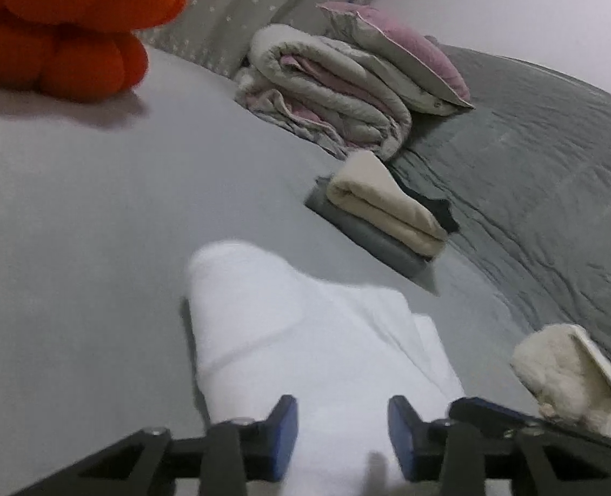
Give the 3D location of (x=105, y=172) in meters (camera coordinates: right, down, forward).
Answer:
(-0.185, -0.075, 0.340)

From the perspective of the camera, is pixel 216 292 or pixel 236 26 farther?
pixel 236 26

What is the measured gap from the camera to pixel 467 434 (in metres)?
0.09

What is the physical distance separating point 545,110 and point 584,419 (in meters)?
0.89

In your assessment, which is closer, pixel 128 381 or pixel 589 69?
pixel 128 381

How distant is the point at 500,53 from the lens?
127.2 centimetres

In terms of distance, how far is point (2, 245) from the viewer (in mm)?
194

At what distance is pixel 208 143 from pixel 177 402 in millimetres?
475

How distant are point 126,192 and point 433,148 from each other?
41.49 inches

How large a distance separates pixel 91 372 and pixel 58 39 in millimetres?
439

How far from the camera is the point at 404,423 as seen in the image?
0.12 m

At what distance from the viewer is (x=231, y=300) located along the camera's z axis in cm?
21.4

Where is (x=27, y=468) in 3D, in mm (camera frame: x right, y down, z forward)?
(-108, 76, 109)

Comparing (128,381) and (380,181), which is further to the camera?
(380,181)

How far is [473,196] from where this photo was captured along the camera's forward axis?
3.320ft

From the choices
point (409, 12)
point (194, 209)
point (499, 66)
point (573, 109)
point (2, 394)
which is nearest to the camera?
point (2, 394)

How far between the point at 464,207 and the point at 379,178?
1.726 feet

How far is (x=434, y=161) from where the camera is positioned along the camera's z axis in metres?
1.17

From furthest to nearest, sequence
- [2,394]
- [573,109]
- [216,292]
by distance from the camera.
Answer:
[573,109], [216,292], [2,394]

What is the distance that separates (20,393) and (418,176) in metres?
1.18

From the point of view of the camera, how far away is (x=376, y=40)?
1.05 m

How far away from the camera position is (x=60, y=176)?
0.957 ft

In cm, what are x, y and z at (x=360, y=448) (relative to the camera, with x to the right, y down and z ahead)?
(2.3, 8.5, 15.6)
